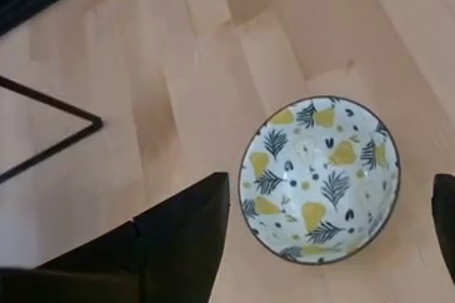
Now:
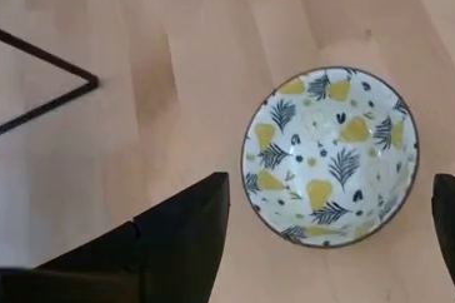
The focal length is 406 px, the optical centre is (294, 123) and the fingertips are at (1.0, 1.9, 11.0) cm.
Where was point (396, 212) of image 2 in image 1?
[382, 227]
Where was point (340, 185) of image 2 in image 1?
[332, 206]
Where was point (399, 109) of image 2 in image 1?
[380, 132]
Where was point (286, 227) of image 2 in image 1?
[283, 247]
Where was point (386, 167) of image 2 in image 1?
[373, 186]
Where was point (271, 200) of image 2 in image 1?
[269, 224]
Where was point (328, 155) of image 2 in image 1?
[319, 179]
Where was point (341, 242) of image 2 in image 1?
[335, 258]
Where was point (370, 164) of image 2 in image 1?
[359, 184]
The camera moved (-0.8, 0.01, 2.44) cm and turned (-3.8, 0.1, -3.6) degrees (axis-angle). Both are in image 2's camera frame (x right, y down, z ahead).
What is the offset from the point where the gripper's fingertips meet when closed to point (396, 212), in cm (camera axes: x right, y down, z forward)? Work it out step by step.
Same point in image 1: (382, 227)
Lens distortion: small
Without the rotation = (382, 227) rotated by (3.8, -0.1, 3.6) degrees = (374, 204)
Shift in x = 374 - 396 = -22 px
Pixels from centre = 374 - 294 = 80 px
Depth = (focal length * move right - pixels from centre * move ahead) / shift = (406 * (-0.8) - 80 * 2.44) / (-22) = (-324.8 - 195.2) / (-22) = -520 / (-22) = 23.6 cm
Right of the camera = (x - centre x) * depth / focal length = (396 - 294) * 23.6 / 406 = 5.9 cm
Down from the camera = (y - centre y) * depth / focal length = (212 - 123) * 23.6 / 406 = 5.2 cm
Offset = (right, down, depth) - fingertips = (5.9, 5.2, 23.6) - (1.0, 1.9, 11.0) = (4.9, 3.3, 12.6) cm
Would closing now pinch that exact spot? no
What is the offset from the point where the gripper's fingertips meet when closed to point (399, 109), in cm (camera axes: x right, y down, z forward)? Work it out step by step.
Same point in image 1: (380, 132)
Lens distortion: small
Without the rotation = (380, 132) rotated by (3.8, -0.1, 3.6) degrees = (379, 110)
Shift in x = 379 - 399 = -20 px
Pixels from centre = 379 - 294 = 85 px
Depth = (focal length * move right - pixels from centre * move ahead) / shift = (406 * (-0.8) - 85 * 2.44) / (-20) = (-324.8 - 207.4) / (-20) = -532.2 / (-20) = 26.6 cm
Right of the camera = (x - centre x) * depth / focal length = (399 - 294) * 26.6 / 406 = 6.9 cm
Down from the camera = (y - centre y) * depth / focal length = (109 - 123) * 26.6 / 406 = -0.9 cm
Offset = (right, down, depth) - fingertips = (6.9, -0.9, 26.6) - (1.0, 1.9, 11.0) = (5.9, -2.8, 15.6) cm
Would closing now pinch that exact spot? no
